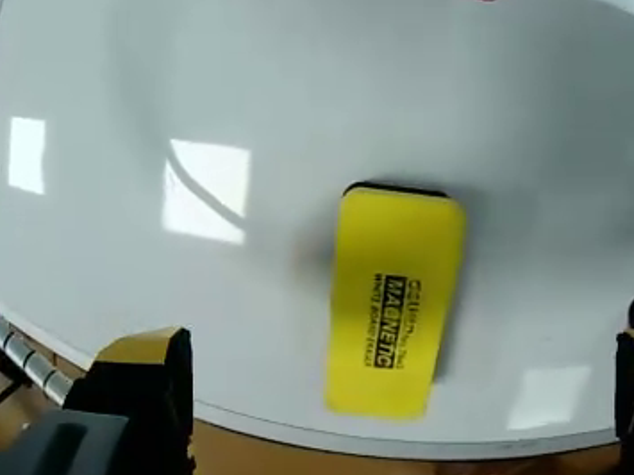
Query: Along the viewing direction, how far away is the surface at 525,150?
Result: I'd say 5.9 inches.
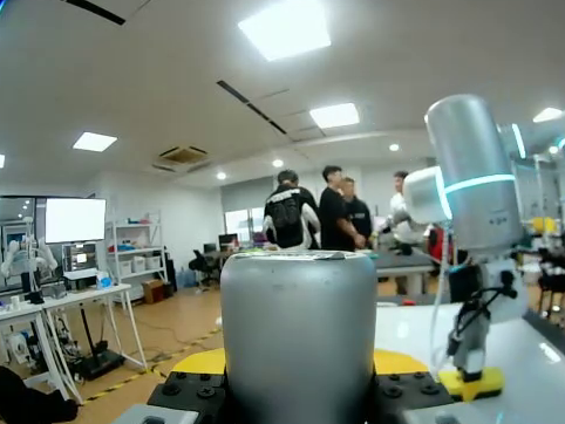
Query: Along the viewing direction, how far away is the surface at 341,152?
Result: I'd say 178.7 inches.
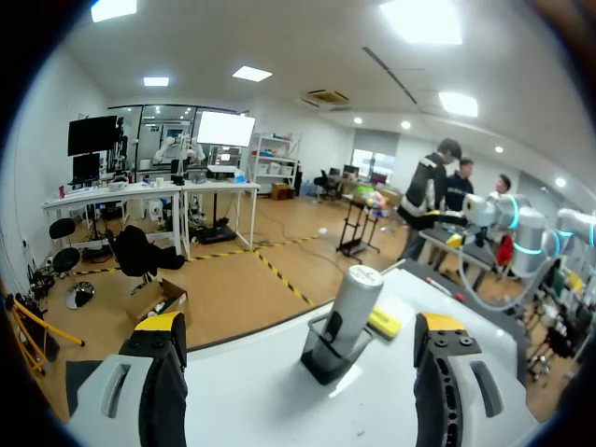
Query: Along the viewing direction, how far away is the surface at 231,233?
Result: I'd say 93.5 inches.
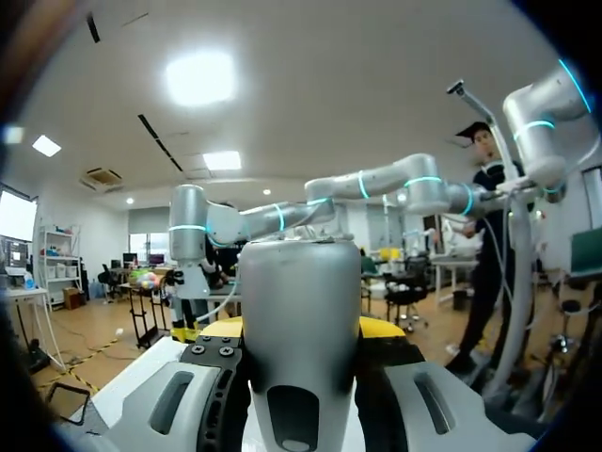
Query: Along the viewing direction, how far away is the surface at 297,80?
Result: I'd say 60.9 inches.
